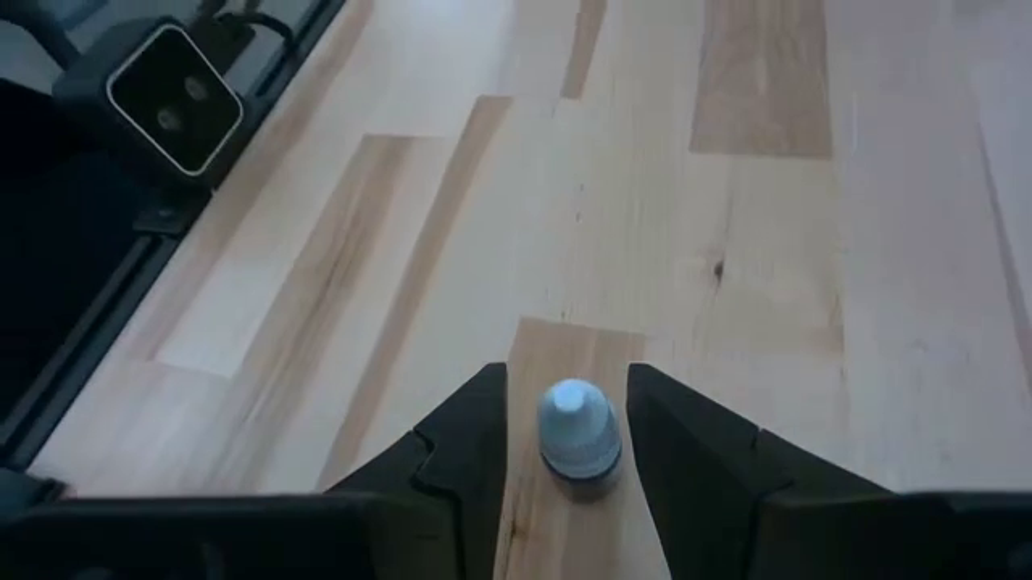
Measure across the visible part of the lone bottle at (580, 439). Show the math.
True span ≈ 1.7 cm
Edges: (539, 439), (620, 439)
Span in pixels = 620 − 539 = 81 px
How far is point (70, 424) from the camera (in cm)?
16.9
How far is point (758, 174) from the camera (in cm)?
17.6
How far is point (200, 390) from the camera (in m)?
0.168
